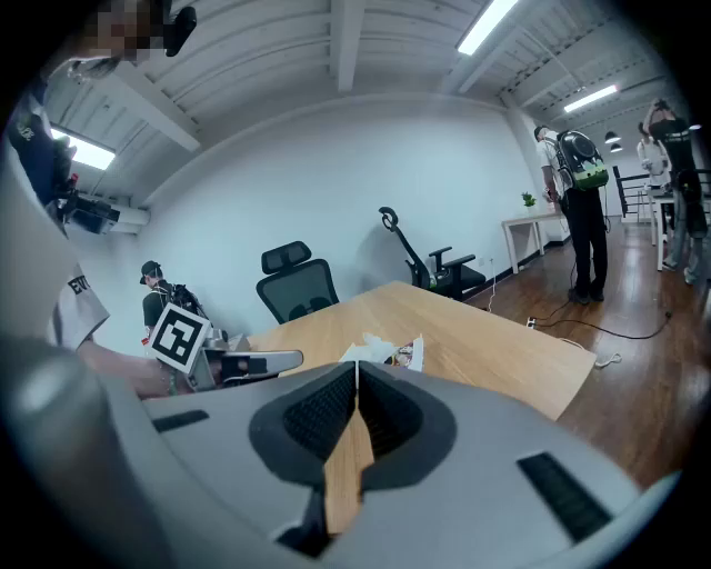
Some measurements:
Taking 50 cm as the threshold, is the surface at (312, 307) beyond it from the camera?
Yes
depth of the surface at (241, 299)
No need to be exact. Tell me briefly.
I'd say 151 cm.
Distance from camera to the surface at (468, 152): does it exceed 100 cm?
Yes
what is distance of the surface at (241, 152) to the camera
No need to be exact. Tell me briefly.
Estimated at 132 cm.
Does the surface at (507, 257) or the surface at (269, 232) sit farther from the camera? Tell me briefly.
The surface at (507, 257) lies farther out.
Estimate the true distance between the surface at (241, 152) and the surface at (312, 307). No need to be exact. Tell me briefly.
I get 182 cm.
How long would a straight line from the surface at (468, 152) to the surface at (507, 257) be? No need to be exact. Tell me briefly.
Best guess: 150 cm.
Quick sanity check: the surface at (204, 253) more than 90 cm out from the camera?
Yes
